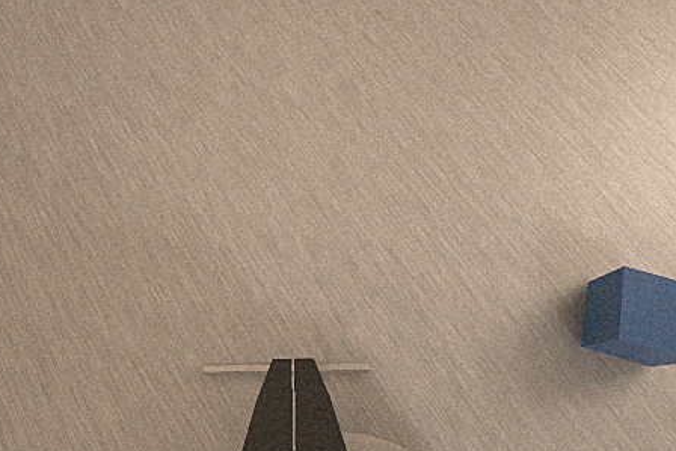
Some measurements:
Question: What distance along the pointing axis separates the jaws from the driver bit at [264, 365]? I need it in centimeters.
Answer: 3.5 cm

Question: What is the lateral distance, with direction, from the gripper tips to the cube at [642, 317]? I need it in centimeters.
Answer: Right 12.0 cm

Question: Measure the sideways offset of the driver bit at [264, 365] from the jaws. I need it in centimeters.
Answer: Left 1.1 cm

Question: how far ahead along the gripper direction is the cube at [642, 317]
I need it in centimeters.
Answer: 2.9 cm

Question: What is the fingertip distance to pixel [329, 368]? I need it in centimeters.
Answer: 5.2 cm

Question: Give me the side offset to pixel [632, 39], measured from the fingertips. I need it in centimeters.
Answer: Right 16.7 cm

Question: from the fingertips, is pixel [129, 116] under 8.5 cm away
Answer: No

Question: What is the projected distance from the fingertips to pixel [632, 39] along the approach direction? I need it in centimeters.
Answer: 15.3 cm

